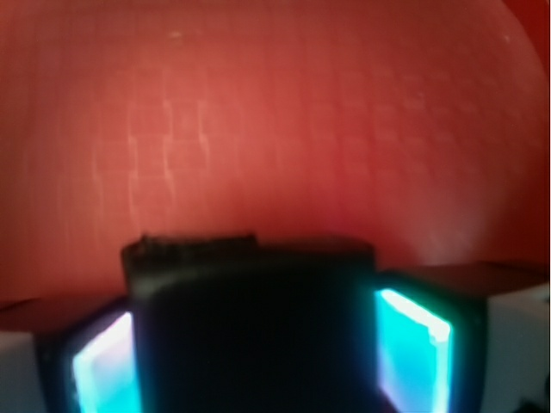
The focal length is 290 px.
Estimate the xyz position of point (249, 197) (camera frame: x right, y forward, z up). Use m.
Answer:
(-0.003, 0.069, 0.003)

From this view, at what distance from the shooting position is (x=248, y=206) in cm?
6.9

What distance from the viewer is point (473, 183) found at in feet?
0.237

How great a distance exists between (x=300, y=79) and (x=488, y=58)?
0.184ft

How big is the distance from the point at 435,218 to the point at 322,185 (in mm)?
31

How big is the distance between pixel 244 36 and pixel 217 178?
3.7 centimetres

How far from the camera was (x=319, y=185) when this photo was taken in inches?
2.76

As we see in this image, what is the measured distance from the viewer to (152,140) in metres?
0.068

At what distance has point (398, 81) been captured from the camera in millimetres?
72

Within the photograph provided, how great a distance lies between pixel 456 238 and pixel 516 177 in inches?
1.01

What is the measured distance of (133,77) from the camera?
0.224ft

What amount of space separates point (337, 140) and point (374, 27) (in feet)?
0.107

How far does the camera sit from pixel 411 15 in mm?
72

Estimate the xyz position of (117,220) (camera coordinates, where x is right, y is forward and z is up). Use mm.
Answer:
(-34, 67, -2)

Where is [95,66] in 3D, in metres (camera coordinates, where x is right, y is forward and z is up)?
(-0.042, 0.068, 0.036)

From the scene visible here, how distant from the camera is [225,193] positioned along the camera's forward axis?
0.226ft

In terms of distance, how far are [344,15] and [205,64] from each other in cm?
3.9

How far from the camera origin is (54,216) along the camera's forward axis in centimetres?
6.7
